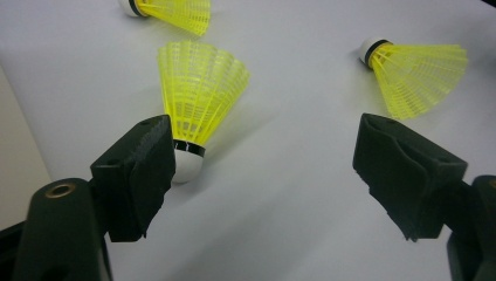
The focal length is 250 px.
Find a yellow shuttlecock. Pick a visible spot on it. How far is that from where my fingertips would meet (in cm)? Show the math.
Where the fingertips would meet: at (259, 129), depth ≈ 10.8 cm
Yellow shuttlecock: at (419, 70), depth ≈ 20.1 cm
Ahead = object depth − fingertip depth = 20.1 − 10.8 = 9.3 cm
Right of the fingertips ≈ 13.2 cm
Down from the fingertips ≈ -5.1 cm
Distance = √(ahead² + right² + down²) = √(9.3² + 13.2² + (-5.1)²) = 16.9 cm
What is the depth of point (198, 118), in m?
0.158
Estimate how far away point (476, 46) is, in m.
0.297
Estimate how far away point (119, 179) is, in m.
0.069
